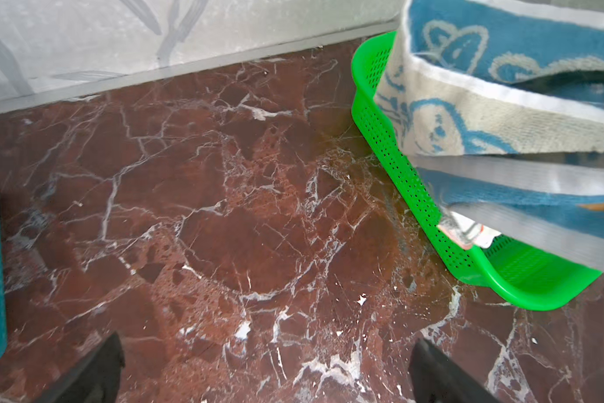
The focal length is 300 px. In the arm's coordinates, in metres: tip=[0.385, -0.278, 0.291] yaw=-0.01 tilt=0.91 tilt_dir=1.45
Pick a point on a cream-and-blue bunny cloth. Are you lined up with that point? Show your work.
Cream-and-blue bunny cloth: pixel (569, 175)
Spot straight below the gripper: (225, 344)
Error right in the image ≈ 0.150 m
Error up in the image ≈ 0.072 m
Image right, in the arm's axes = (cos(yaw), sin(yaw)) = (cos(-0.01), sin(-0.01)) = (1.000, -0.010)
Image up, in the arm's axes = (-sin(yaw), cos(yaw)) = (0.010, 1.000)
Move = error right · image right + error up · image up = 0.150 · (1.000, -0.010) + 0.072 · (0.010, 1.000) = (0.151, 0.070) m
New position = tip + move = (0.385, -0.278) + (0.151, 0.070) = (0.536, -0.208) m
Distance to move = √(0.151² + 0.070²) = 0.166 m
Lined up (within 0.02 m)? 0.166 ≥ 0.02, so no
